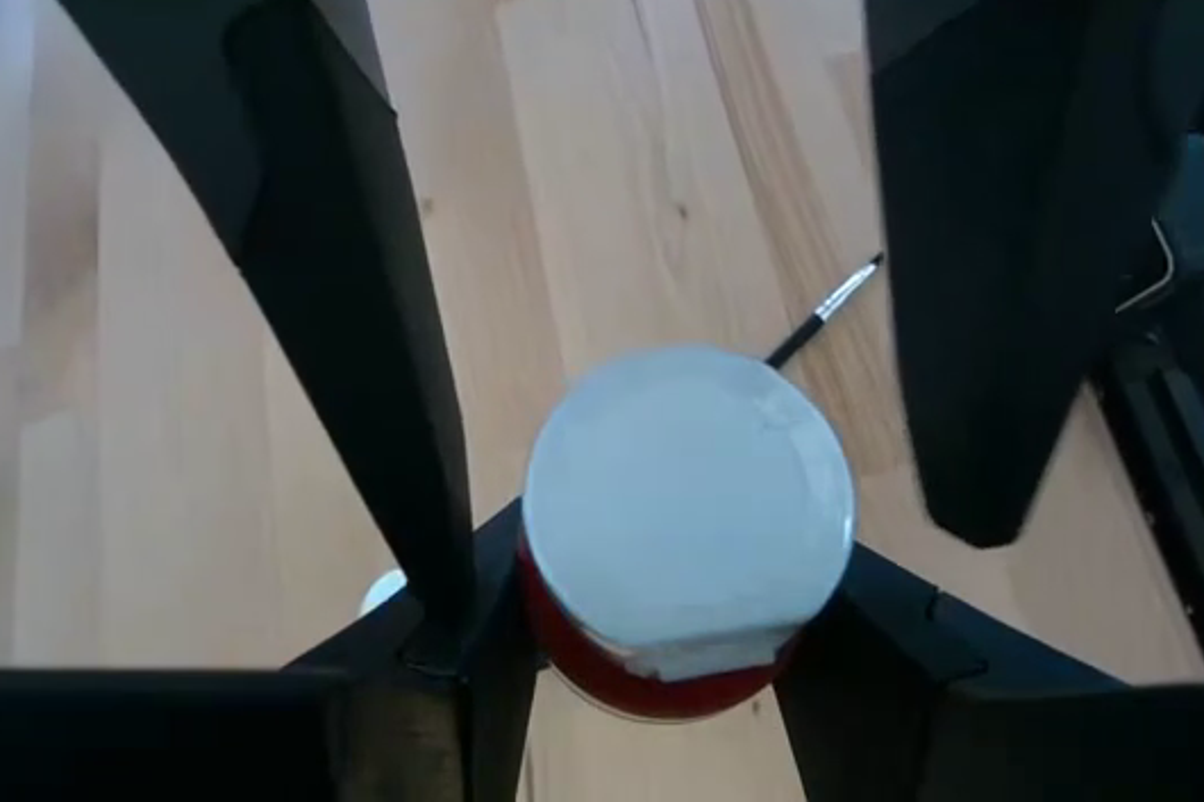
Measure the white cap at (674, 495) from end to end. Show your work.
Actual span ≈ 2.6 cm
Opposite edges: (566, 395), (808, 618)
Apparent span = sqrt((808 - 566)^2 + (618 - 395)^2) = 329 px
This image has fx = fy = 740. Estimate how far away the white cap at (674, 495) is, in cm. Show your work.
Depth = focal length * actual span / apparent span = 740 * 2.6 / 329 = 5.8 cm
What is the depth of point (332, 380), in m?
0.062
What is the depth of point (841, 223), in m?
0.304
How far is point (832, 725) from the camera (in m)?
0.077
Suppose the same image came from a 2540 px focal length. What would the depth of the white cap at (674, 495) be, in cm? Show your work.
Depth = focal length * actual span / apparent span = 2540 * 2.6 / 329 = 20.1 cm
